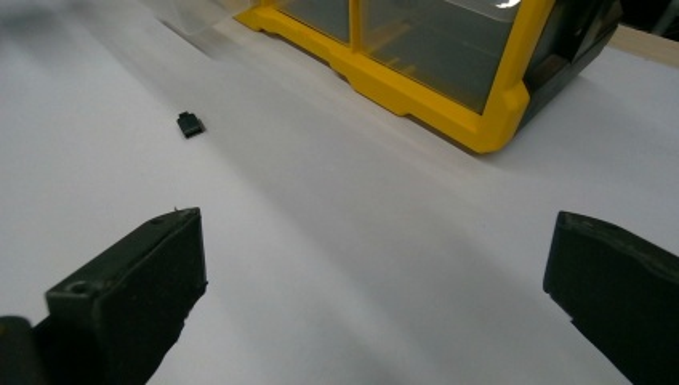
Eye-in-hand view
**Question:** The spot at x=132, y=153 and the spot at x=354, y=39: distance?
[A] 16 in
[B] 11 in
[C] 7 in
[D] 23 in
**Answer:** C

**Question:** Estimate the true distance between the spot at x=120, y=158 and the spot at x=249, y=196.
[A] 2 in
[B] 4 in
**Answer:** B

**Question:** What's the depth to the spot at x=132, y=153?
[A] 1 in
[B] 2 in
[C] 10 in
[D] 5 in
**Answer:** C

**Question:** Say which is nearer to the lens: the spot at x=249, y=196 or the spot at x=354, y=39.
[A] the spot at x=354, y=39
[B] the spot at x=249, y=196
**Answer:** B

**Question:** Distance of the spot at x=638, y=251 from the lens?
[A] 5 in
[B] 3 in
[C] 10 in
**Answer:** B

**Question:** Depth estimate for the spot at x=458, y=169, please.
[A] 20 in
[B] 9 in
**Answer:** B

